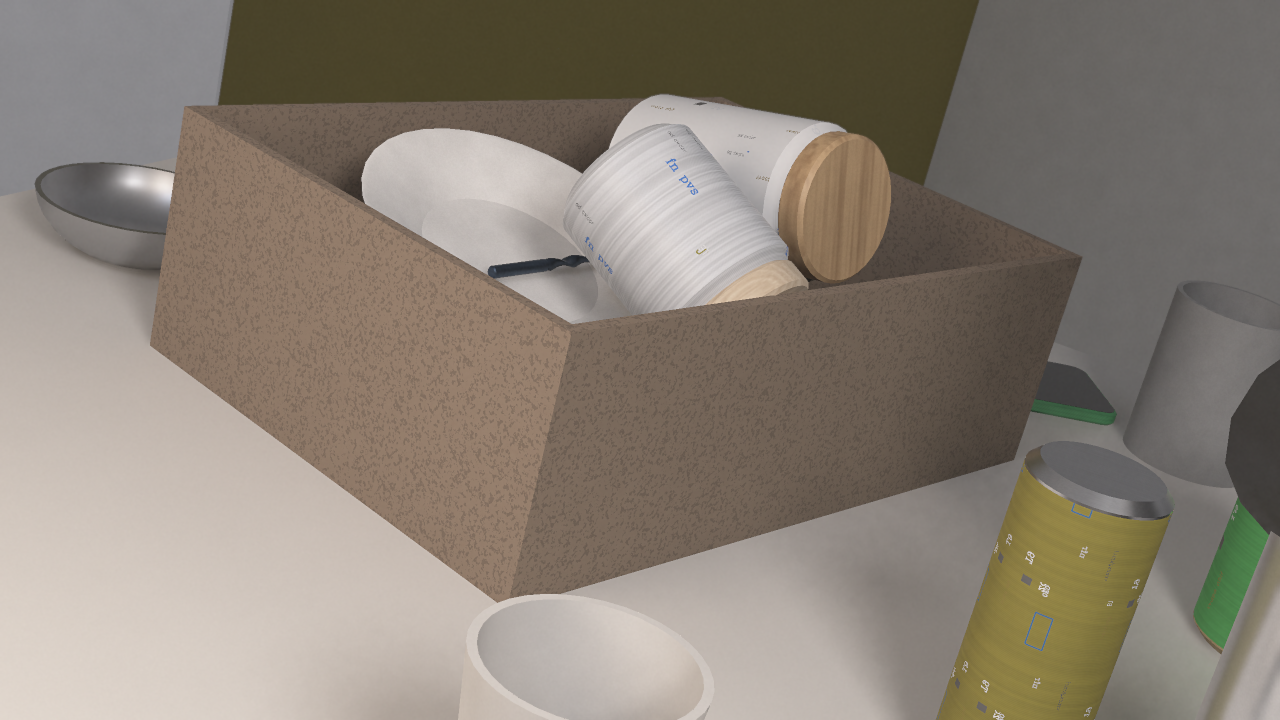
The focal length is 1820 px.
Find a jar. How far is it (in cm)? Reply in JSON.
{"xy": [674, 226], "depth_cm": 77.7}
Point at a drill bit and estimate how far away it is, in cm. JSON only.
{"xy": [534, 266], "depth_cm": 85.1}
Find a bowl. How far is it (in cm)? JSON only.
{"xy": [110, 204], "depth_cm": 100.2}
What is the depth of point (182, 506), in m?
0.735
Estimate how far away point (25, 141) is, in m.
2.145
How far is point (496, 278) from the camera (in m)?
0.842
